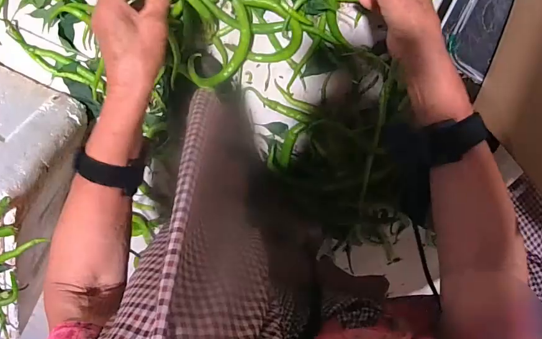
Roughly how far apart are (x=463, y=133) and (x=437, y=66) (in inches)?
2.45

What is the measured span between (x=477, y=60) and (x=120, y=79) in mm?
405

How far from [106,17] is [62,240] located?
0.690 feet

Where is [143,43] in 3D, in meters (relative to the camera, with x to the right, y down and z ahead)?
(-0.108, -0.105, 0.297)

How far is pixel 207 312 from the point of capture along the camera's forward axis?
209 millimetres

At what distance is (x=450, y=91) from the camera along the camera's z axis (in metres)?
0.298

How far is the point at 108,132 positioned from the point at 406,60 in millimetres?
272

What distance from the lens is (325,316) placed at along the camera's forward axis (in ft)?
1.264

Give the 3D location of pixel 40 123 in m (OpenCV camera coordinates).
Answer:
(-0.302, -0.050, 0.436)

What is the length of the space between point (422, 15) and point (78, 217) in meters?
0.356

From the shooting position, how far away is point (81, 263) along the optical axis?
1.023ft

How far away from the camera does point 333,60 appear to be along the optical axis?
0.488 meters

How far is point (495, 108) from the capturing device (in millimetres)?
383

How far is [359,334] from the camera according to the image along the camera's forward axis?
0.296 metres

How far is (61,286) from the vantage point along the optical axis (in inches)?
11.85

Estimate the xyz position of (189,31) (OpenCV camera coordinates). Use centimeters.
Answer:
(-10.2, -17.4, 45.3)

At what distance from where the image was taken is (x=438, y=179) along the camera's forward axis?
1.062 feet
